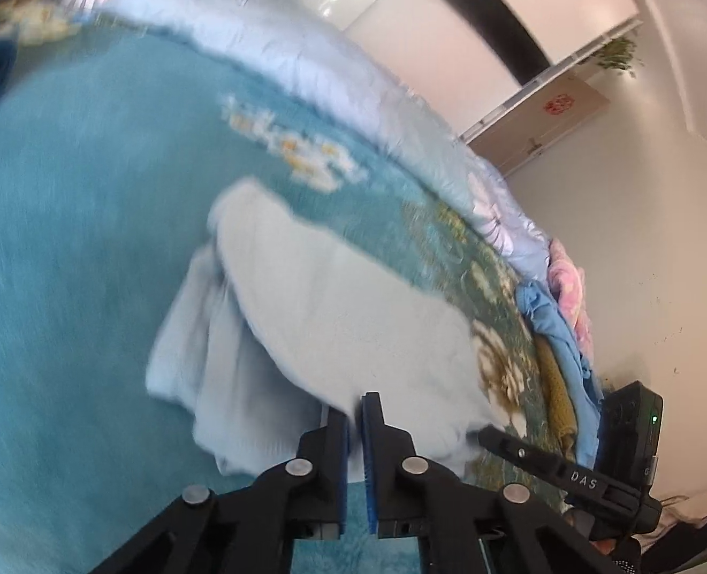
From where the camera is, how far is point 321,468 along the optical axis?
0.263ft

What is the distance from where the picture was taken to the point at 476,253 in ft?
2.06

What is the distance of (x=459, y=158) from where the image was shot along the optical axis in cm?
76.0

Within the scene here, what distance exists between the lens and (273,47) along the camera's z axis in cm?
41.0

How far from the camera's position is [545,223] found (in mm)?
2475

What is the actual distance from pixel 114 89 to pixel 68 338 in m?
0.27

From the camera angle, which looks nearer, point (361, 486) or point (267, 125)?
point (361, 486)

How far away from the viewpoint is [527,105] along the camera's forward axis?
9.413 ft

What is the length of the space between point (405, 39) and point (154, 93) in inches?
66.28

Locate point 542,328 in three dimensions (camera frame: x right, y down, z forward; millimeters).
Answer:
(384, 75, 583)

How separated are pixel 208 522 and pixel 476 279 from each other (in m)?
0.55

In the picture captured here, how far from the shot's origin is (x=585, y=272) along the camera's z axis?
6.671ft

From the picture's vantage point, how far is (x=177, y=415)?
0.14m

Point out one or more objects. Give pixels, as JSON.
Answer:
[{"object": "garment", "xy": [329, 314]}]

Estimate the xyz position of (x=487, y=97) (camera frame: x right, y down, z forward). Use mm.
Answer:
(819, -1187, 1663)

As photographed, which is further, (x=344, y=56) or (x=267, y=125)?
(x=344, y=56)

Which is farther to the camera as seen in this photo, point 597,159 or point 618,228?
point 597,159

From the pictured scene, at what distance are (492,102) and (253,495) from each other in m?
2.21
